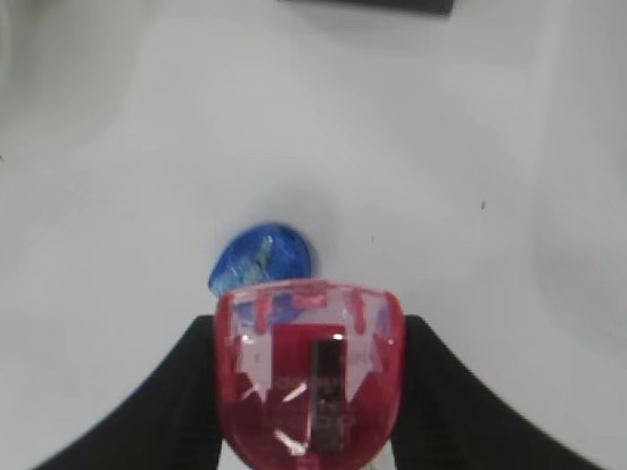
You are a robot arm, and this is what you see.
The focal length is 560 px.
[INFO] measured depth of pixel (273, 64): 0.215 m
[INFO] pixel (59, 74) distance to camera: 0.233 m
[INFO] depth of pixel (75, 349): 0.259 m
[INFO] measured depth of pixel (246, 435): 0.105 m
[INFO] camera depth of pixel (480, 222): 0.213 m
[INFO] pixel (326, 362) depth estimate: 0.103 m
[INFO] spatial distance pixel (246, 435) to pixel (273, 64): 0.151 m
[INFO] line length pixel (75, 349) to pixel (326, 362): 0.194 m
